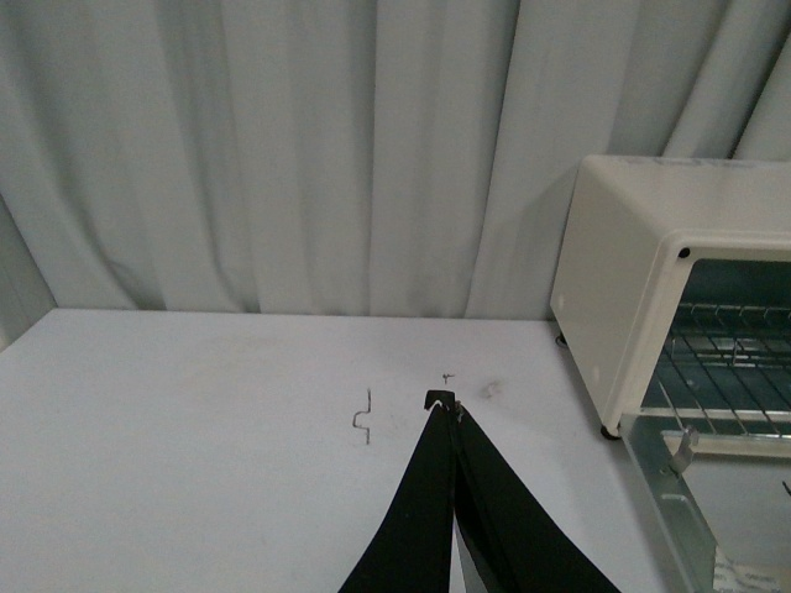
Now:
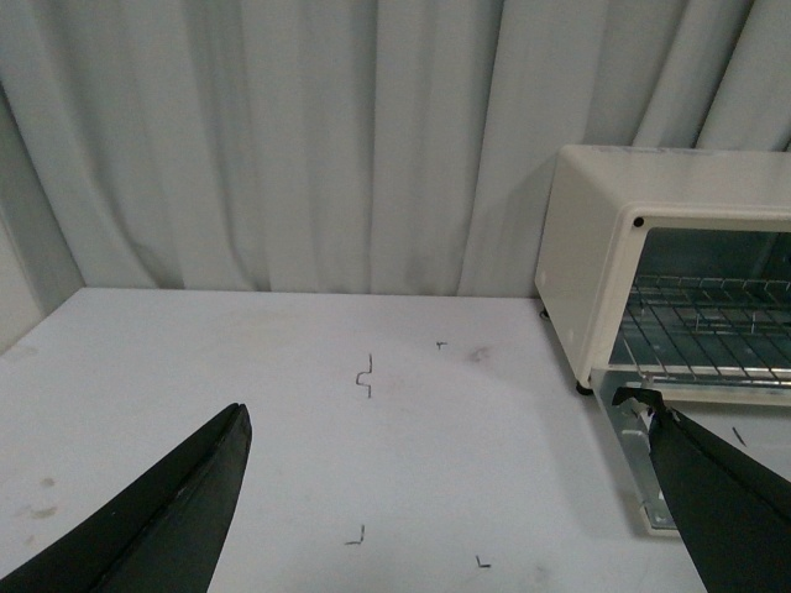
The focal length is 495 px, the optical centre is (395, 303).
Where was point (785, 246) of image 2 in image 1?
out of view
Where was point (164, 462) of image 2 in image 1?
on the gripper
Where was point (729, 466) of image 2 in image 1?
on the gripper
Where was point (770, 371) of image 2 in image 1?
out of view
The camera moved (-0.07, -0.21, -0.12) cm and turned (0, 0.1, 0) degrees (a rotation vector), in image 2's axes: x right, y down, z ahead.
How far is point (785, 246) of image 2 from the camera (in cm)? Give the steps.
Match in image 1: out of view, so can't triangulate
Estimated depth ≈ 54.3 cm
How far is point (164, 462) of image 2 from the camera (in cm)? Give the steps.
Match in image 1: it moves with the camera, so can't triangulate
Estimated depth ≈ 8.0 cm
